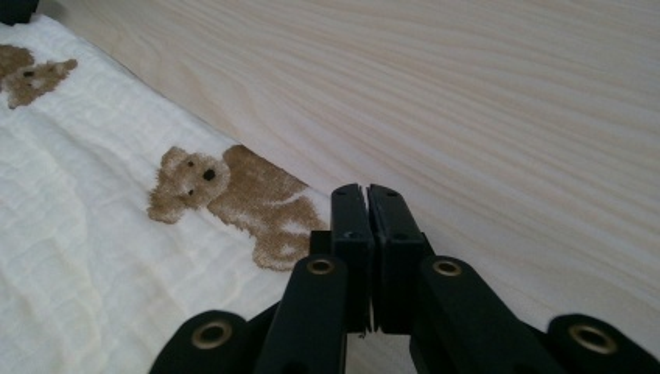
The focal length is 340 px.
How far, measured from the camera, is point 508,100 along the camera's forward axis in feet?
0.522

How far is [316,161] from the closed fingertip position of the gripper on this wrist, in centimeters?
4.2

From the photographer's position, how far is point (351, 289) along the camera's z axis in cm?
7.7

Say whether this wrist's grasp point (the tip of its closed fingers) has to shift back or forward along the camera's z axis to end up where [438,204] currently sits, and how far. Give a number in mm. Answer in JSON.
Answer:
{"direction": "forward", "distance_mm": 21}

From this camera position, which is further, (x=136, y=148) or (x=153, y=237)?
(x=136, y=148)

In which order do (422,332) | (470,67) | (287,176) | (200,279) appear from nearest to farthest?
(422,332)
(200,279)
(287,176)
(470,67)

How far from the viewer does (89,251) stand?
0.132m

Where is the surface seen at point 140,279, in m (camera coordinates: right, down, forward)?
(-0.070, 0.034, 0.125)

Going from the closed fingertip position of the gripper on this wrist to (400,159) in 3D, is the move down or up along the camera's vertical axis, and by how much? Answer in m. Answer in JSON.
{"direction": "up", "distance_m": 0.018}

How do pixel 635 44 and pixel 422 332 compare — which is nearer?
pixel 422 332

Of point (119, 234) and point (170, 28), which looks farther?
point (170, 28)

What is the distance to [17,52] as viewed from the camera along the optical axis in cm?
19.5

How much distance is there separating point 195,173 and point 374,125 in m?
0.083

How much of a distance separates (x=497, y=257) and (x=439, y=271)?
6.5 cm

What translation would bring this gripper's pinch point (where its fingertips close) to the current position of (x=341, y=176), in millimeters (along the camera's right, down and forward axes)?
(-4, -11, 31)

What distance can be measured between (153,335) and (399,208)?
0.094 metres

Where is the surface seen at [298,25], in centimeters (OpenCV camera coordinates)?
(-1.9, -9.6, 20.0)

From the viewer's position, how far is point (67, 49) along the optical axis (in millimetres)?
200

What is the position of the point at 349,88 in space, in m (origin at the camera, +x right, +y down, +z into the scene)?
(0.010, -0.050, 0.170)

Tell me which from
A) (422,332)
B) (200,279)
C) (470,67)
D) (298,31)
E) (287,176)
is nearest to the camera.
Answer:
(422,332)

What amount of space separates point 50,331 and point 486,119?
0.627 feet

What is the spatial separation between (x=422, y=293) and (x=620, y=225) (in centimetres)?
10.5

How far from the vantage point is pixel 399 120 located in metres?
0.157

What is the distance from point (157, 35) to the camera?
0.205 m

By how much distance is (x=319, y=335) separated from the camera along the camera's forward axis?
0.052m

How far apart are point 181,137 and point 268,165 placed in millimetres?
47

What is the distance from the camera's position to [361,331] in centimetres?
7.8
